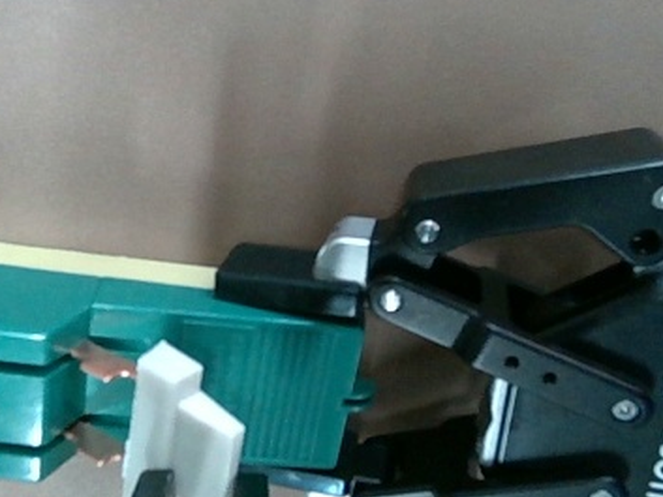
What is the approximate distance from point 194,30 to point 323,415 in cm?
10.3

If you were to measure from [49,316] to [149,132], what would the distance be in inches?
2.16

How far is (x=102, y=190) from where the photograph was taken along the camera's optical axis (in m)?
0.189

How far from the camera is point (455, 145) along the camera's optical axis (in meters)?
0.197

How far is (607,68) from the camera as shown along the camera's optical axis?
196mm

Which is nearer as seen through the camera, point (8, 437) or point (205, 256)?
point (8, 437)

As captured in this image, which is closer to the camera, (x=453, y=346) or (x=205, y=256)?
(x=453, y=346)

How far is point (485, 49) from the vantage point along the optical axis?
19.0 centimetres

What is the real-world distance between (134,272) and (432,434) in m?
0.096

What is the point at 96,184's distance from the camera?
0.188 meters

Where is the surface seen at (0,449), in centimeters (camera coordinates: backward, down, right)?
(-16.0, 4.7, -7.7)

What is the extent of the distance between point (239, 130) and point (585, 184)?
0.084 m

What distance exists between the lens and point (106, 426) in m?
0.176

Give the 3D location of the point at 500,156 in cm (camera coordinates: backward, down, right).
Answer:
(-17.4, -2.1, 3.9)

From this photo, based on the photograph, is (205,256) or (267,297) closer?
(267,297)

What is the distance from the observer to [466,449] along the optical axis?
200 mm

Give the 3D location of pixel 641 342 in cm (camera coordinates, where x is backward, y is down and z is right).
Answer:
(-16.7, 2.1, 6.7)

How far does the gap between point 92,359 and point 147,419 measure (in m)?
0.024

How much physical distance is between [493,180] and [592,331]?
41mm

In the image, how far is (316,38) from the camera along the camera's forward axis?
0.183 m

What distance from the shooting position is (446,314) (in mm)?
169
